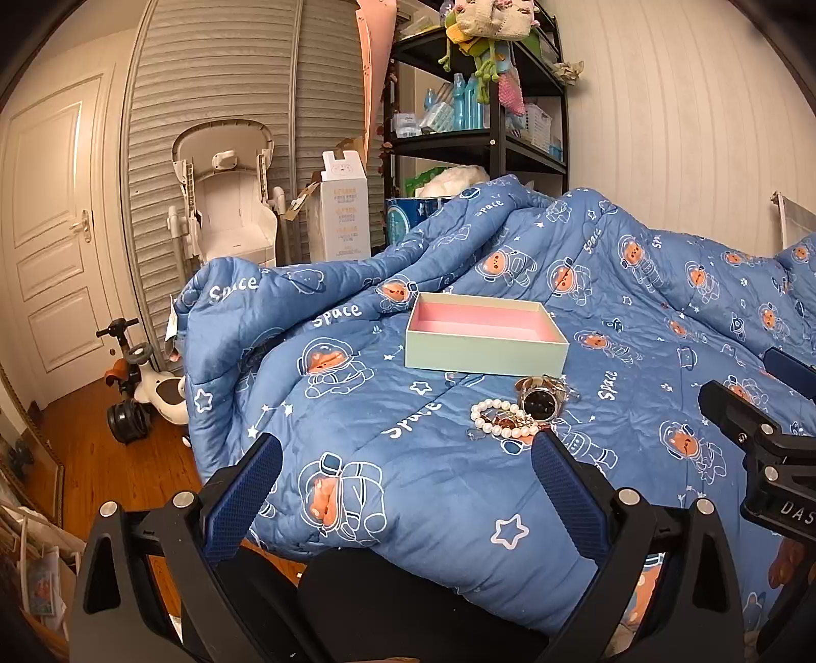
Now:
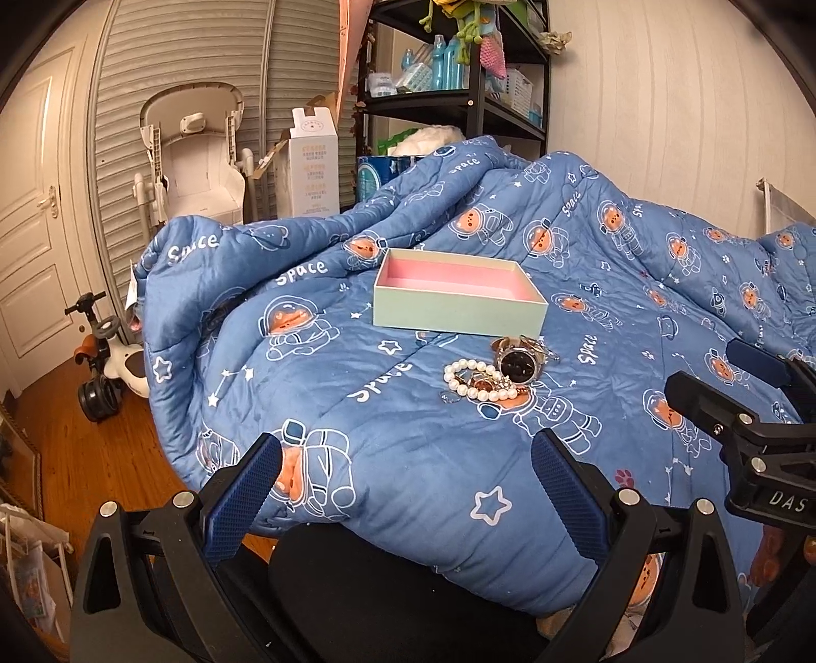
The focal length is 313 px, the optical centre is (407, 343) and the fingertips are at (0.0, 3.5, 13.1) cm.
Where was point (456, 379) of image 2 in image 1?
[481, 418]
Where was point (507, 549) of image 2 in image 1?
[523, 571]
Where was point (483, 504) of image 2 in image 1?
[502, 530]
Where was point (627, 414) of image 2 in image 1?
[643, 446]
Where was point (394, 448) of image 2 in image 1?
[423, 480]
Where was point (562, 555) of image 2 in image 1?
[575, 577]
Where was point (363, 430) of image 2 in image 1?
[395, 464]
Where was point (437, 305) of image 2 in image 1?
[464, 347]
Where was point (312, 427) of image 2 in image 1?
[348, 460]
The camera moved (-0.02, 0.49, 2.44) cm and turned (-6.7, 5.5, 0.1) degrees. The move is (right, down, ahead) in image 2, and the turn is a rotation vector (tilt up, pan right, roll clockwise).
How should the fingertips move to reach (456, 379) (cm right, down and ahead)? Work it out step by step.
In image 1: (481, 418)
Lens distortion: small
Without the rotation = (481, 418) rotated by (6.7, -5.5, -0.1) degrees = (449, 379)
Disparity in x = 449 - 456 = -7 px, too small to triangulate
Depth by eye ≈ 28.0 cm
Right of the camera = (x - centre x) · depth / focal length = (456 - 407) · 28.0 / 313 = 4.4 cm
Down from the camera = (y - centre y) · depth / focal length = (379 - 343) · 28.0 / 313 = 3.2 cm
Offset = (right, down, depth) - fingertips = (4.4, 3.2, 28.0) - (0.0, 3.5, 13.1) = (4.4, -0.3, 14.9) cm
Between the fingers? no
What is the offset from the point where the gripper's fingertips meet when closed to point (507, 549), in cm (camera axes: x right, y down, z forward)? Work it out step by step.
In image 1: (523, 571)
Lens distortion: too large to triangulate
Depth by eye ≈ 15.4 cm
Right of the camera ≈ 6.1 cm
Down from the camera ≈ 12.6 cm
Offset = (right, down, depth) - fingertips = (6.1, 12.6, 15.4) - (0.0, 3.5, 13.1) = (6.1, 9.1, 2.3) cm
Between the fingers? no
